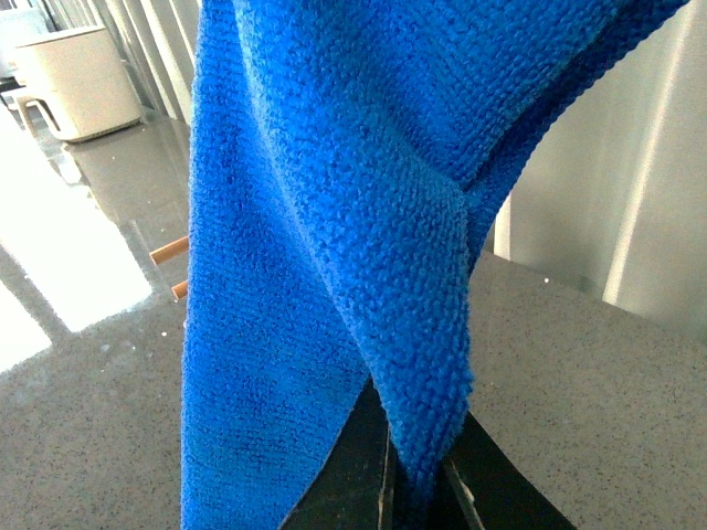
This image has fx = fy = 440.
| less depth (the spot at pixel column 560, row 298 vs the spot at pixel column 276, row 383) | the spot at pixel column 276, row 383 |
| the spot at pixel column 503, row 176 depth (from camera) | 88 millimeters |
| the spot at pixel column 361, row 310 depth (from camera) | 69 millimeters |
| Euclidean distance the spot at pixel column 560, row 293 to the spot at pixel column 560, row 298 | 12 millimeters |
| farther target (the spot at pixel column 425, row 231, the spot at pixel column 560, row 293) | the spot at pixel column 560, row 293 |
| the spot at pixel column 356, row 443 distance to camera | 67 millimeters |
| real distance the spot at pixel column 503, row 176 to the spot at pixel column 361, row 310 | 42 millimeters |
